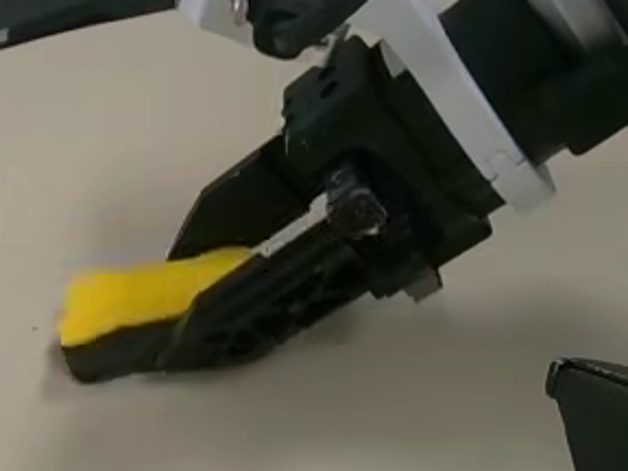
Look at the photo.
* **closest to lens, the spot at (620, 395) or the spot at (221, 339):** spot at (620, 395)
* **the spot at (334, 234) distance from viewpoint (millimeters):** 235
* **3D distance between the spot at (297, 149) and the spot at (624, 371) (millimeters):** 150
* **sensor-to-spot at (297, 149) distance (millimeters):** 235
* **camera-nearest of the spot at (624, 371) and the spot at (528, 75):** spot at (624, 371)
